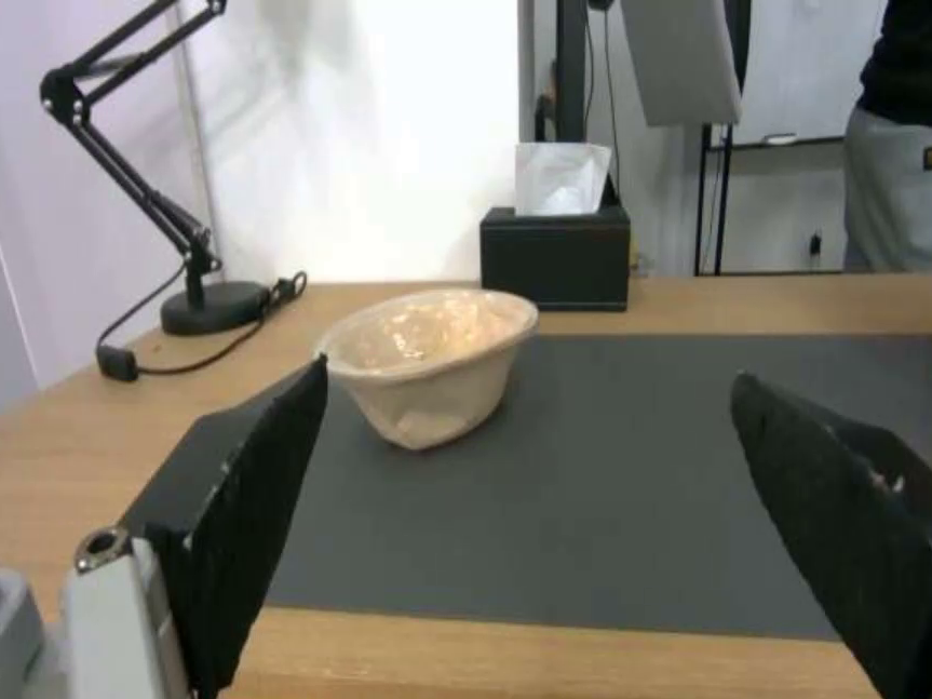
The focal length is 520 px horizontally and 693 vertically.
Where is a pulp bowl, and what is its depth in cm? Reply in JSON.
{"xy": [428, 363], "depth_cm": 37.7}
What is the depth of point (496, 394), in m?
0.445
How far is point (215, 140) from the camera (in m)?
0.876
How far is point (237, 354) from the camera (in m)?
0.638
